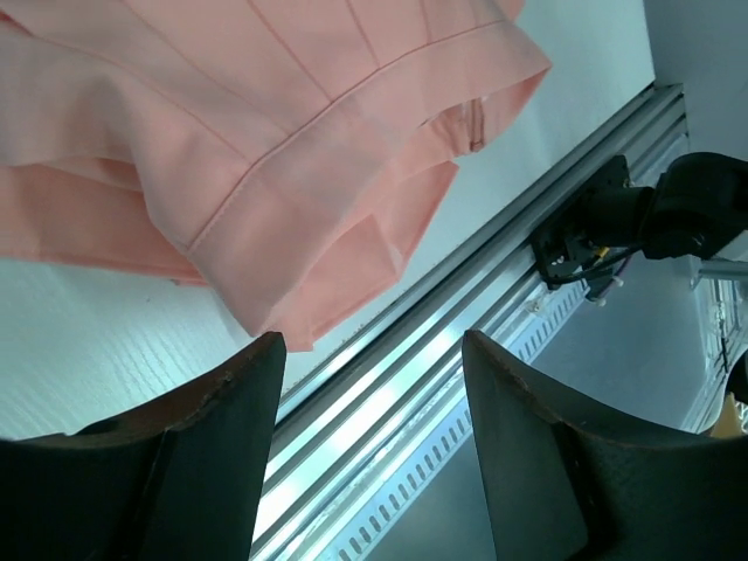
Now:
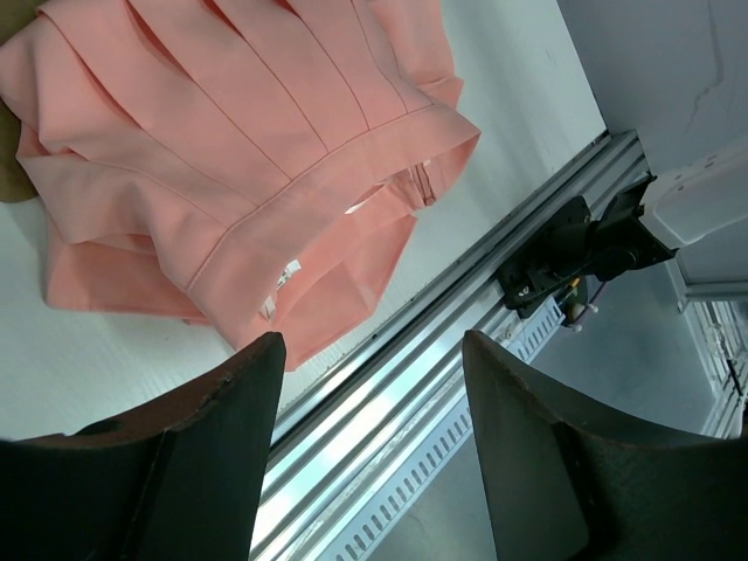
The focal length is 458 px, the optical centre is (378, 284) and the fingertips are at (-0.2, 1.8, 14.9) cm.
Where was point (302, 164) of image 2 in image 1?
[345, 80]
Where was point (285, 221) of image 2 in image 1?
[325, 159]
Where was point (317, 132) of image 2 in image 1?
[366, 36]
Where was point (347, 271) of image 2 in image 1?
[377, 226]
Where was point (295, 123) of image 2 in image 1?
[339, 18]
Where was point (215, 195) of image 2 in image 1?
[232, 112]
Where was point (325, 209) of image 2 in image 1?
[373, 147]
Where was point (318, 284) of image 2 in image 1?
[340, 241]
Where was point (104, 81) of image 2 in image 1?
out of view
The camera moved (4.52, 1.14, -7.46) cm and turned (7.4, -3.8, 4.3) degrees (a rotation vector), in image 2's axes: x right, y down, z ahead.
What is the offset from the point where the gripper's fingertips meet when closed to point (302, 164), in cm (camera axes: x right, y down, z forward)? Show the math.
Same point in image 1: (345, 80)
Lens distortion: small
Corrected for the turn = (345, 80) rotated by (-7.4, 3.8, -4.3) degrees = (364, 150)
Shift in x = 364 − 302 = 62 px
Pixels from centre = 364 − 378 = -14 px
Depth = (focal length × move right − pixels from centre × move ahead) ÷ shift = (458 × 4.52 − (-14) × (-7.46)) ÷ 62 = (2070.16 − 104.44) ÷ 62 = 1965.72 ÷ 62 = 31.7 cm
Right of the camera = (x − centre x) × depth ÷ focal length = (302 − 378) × 31.7 ÷ 458 = -5.3 cm
Down from the camera = (y − centre y) × depth ÷ focal length = (164 − 284) × 31.7 ÷ 458 = -8.3 cm
Offset = (right, down, depth) − fingertips = (-5.3, -8.3, 31.7) − (-0.2, 1.8, 14.9) = (-5.1, -10.1, 16.8) cm
If I closed now, would that point be between the fingertips? no
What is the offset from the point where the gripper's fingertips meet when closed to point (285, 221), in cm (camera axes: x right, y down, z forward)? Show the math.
Same point in image 1: (325, 159)
Lens distortion: small
Corrected for the turn = (325, 159) rotated by (-7.4, 3.8, -4.3) degrees = (350, 224)
Shift in x = 350 − 285 = 65 px
Pixels from centre = 350 − 378 = -28 px
Depth = (focal length × move right − pixels from centre × move ahead) ÷ shift = (458 × 4.52 − (-28) × (-7.46)) ÷ 65 = (2070.16 − 208.88) ÷ 65 = 1861.28 ÷ 65 = 28.6 cm
Right of the camera = (x − centre x) × depth ÷ focal length = (285 − 378) × 28.6 ÷ 458 = -5.8 cm
Down from the camera = (y − centre y) × depth ÷ focal length = (221 − 284) × 28.6 ÷ 458 = -3.9 cm
Offset = (right, down, depth) − fingertips = (-5.8, -3.9, 28.6) − (-0.2, 1.8, 14.9) = (-5.6, -5.7, 13.7) cm
If I closed now, would that point be between the fingertips? no
